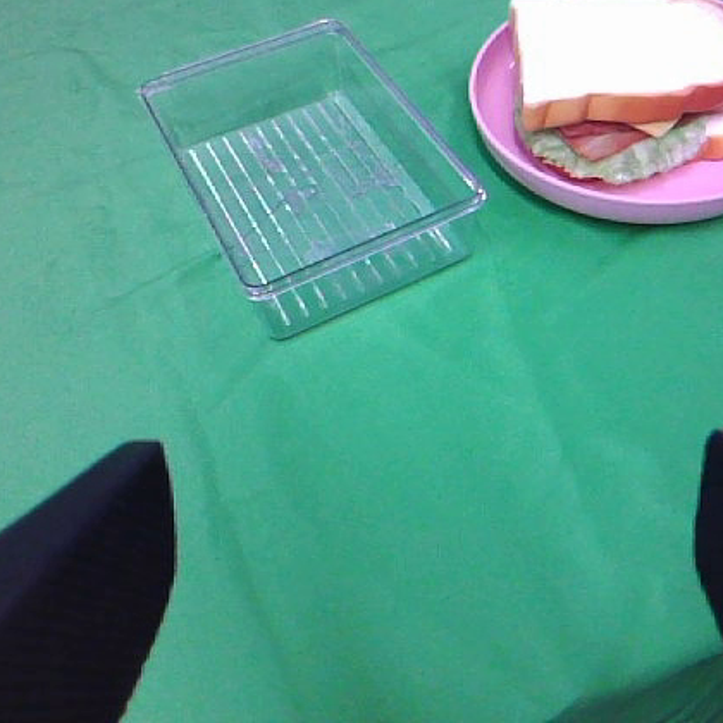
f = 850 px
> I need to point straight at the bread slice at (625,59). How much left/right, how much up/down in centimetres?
11.8 cm right / 1.3 cm up
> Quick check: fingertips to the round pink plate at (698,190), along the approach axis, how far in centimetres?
37.2 cm
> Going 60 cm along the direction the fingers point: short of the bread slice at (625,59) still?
no
